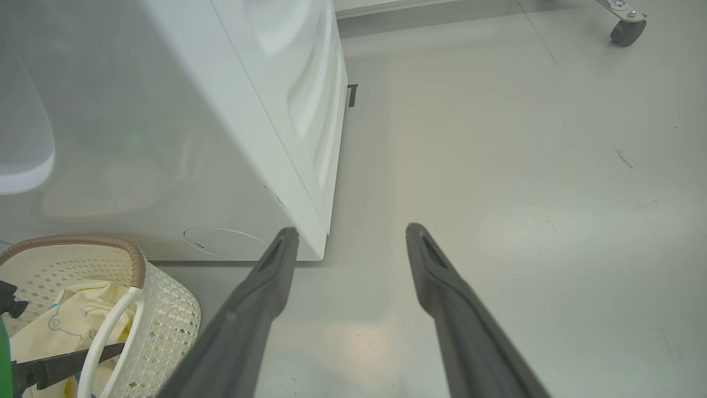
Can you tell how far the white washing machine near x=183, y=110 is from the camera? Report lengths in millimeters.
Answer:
Looks like 167mm.
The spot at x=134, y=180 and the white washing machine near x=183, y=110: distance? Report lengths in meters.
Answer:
Roughly 0.117m in a straight line.
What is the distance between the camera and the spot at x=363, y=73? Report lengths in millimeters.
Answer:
It's roughly 668mm from the lens.
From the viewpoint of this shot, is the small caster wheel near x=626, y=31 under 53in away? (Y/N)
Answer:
Y
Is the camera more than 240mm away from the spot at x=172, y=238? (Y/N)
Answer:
Y
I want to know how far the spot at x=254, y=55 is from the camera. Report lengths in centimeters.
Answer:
The depth is 21.0cm.
